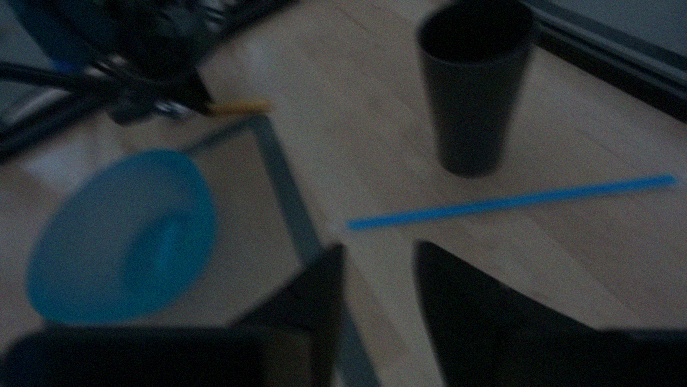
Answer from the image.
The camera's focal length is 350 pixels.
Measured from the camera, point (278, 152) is 403 millimeters away.
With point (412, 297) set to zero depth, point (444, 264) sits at -187 millimeters.
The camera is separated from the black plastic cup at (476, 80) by 220 millimeters.
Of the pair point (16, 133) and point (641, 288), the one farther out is point (16, 133).
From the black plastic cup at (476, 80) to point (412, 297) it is 164 millimeters.
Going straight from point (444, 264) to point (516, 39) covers 227 millimeters.
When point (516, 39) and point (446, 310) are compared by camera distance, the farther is point (516, 39).
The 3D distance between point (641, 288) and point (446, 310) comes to 238 millimeters.
